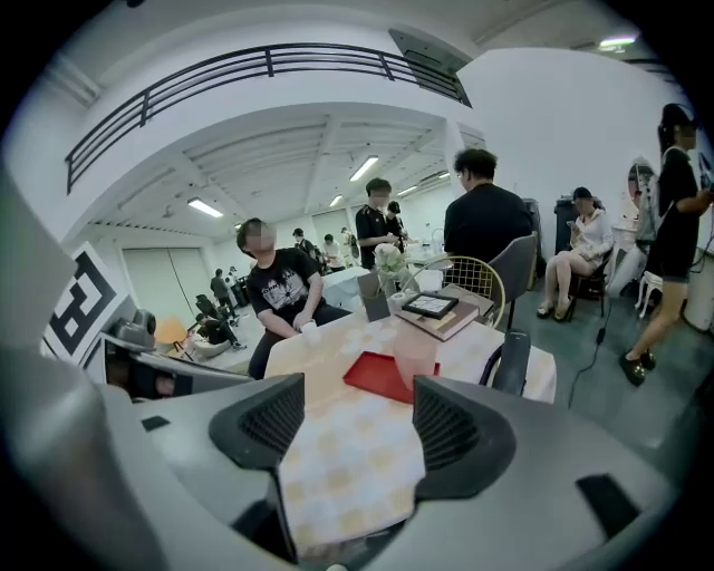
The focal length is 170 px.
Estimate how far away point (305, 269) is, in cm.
103.1
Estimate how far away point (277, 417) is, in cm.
6.3
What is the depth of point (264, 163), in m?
2.142
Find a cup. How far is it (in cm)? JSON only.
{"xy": [417, 354], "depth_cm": 27.1}
